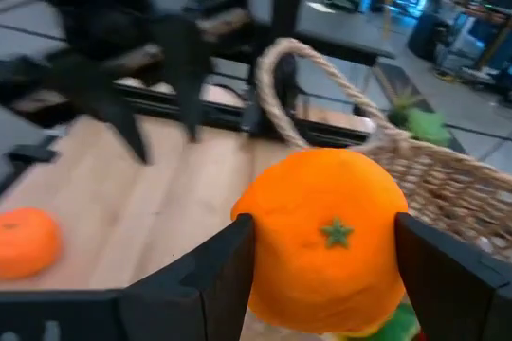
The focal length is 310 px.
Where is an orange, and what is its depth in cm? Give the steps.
Pixel: (28, 230)
Opposite edges: (29, 208), (29, 275)
Apparent size = 275 - 208 = 67 px
True size ≈ 7.3 cm
Depth = focal length · true size / apparent size = 310 · 7.3 / 67 = 33.8 cm
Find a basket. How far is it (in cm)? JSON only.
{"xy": [466, 199], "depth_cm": 36.7}
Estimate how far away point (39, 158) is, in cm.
46.6
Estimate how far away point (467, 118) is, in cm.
344.5
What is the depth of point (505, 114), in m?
3.89
